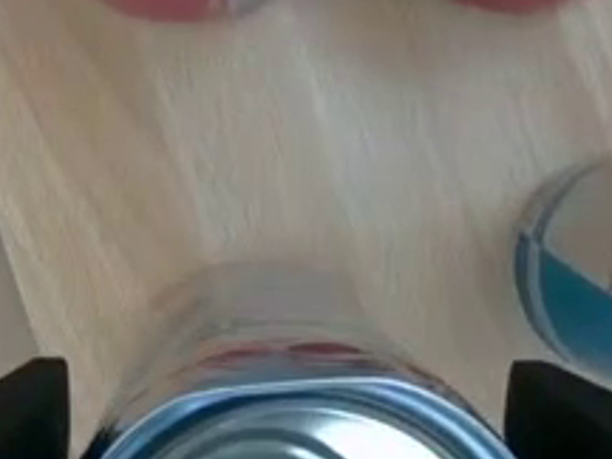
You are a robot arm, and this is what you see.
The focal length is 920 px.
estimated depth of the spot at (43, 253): 21 cm.
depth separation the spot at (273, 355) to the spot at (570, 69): 14 cm.
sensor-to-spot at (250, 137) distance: 22 cm.
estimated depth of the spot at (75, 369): 21 cm.
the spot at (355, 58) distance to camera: 22 cm.
